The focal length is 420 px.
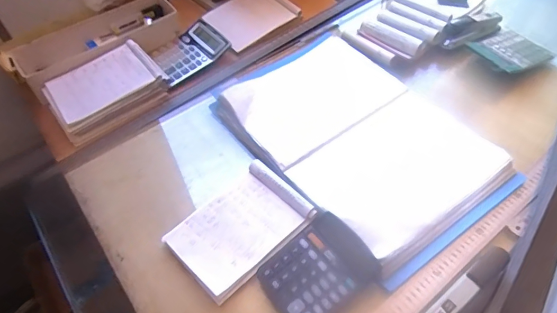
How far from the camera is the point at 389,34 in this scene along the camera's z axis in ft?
2.97

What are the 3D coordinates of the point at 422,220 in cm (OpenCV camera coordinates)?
(22.0, 9.7, 63.6)

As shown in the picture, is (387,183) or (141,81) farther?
(141,81)

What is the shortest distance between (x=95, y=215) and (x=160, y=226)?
12.5 cm

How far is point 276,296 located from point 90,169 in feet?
1.40

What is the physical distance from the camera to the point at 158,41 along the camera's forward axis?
98.2cm

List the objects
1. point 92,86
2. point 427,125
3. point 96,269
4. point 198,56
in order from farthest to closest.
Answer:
point 96,269 → point 198,56 → point 92,86 → point 427,125

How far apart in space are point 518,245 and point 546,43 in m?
0.54

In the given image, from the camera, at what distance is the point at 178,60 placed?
0.95 meters

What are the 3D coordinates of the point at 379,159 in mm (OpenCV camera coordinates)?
(172, 6, 711)

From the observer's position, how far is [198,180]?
2.378ft

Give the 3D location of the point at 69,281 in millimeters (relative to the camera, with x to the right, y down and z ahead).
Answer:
(-631, 377, 1257)

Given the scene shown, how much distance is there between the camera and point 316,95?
82.9 centimetres

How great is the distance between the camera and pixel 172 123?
82.7cm

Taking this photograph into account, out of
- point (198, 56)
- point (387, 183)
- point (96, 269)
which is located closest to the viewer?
point (387, 183)

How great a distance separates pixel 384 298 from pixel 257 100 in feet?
1.38

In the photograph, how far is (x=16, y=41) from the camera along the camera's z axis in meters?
1.01

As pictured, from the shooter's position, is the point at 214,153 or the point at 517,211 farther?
the point at 214,153

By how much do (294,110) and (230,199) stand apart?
0.22m

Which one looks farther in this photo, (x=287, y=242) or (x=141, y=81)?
(x=141, y=81)

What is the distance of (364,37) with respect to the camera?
912mm

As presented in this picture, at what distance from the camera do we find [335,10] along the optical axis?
3.519 ft

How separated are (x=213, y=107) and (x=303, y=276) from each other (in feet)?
1.33
